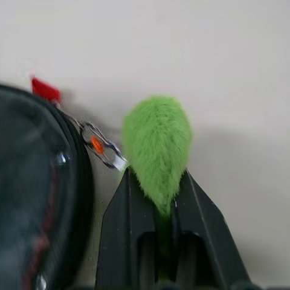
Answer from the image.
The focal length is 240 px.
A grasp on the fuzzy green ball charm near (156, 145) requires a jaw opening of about 22 mm.
